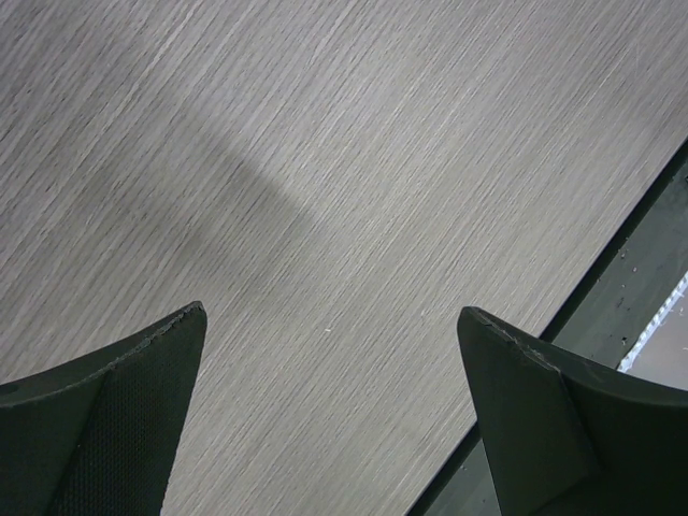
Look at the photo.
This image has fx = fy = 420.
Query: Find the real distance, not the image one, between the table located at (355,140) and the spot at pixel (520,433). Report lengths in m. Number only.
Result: 0.171
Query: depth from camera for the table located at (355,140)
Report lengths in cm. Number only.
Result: 22.8
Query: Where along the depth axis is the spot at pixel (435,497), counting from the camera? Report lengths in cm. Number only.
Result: 35.8
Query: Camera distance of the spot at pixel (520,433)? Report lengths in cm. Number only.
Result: 10.0
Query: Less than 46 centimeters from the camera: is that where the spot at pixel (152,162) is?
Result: Yep
